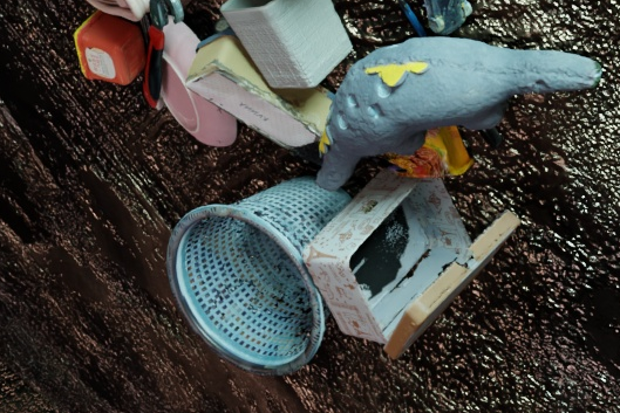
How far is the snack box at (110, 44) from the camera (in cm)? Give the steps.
Edge pixels: (109, 14), (109, 82)
Real size parallel to the image plane ≈ 9.6 cm
Size in the image = 82 − 14 = 68 px
Focal length ≈ 1080 px
Depth = focal length × real size / size in the image = 1080 × 9.6 / 68 = 152.5 cm
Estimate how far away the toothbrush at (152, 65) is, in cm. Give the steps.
Edge pixels: (157, 26), (150, 106)
Real size parallel to the image plane ≈ 11.4 cm
Size in the image = √((157 − 150)² + (106 − 26)²) = 80 px
Depth = focal length × real size / size in the image = 1080 × 11.4 / 80 = 153.9 cm
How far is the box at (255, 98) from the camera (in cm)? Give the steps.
Edge pixels: (196, 53), (324, 131)
Real size parallel to the image plane ≈ 17.6 cm
Size in the image = √((324 − 196)² + (131 − 53)²) = 150 px
Depth = focal length × real size / size in the image = 1080 × 17.6 / 150 = 126.7 cm
